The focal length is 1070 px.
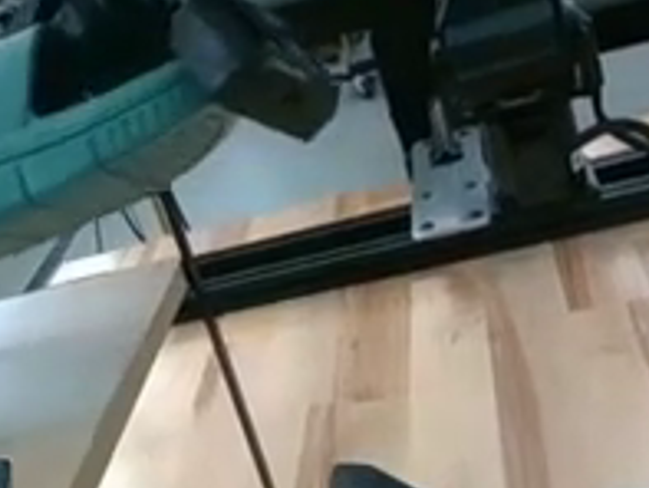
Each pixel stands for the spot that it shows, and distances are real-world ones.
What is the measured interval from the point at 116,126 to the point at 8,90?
0.065 metres

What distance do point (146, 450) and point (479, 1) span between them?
1.053ft

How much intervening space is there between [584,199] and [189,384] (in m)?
0.271

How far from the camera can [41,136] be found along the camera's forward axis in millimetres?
342

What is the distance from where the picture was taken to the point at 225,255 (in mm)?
794

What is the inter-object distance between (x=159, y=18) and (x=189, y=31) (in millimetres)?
24

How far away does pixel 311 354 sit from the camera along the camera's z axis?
67.3 centimetres

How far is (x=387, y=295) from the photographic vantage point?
71.7 centimetres

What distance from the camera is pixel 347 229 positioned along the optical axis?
0.783 meters

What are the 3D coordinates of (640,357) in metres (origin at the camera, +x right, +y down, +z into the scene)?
(0.153, 0.058, 0.579)

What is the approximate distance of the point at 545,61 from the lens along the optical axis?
665 millimetres

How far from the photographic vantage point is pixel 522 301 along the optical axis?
2.171ft

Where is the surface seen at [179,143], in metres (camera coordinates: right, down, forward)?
(-0.048, -0.033, 0.351)

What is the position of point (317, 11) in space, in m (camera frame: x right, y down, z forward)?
(-0.011, -0.209, 1.007)

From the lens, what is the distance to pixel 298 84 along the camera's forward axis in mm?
324

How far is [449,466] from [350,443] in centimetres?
5.9

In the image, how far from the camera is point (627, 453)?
512 mm
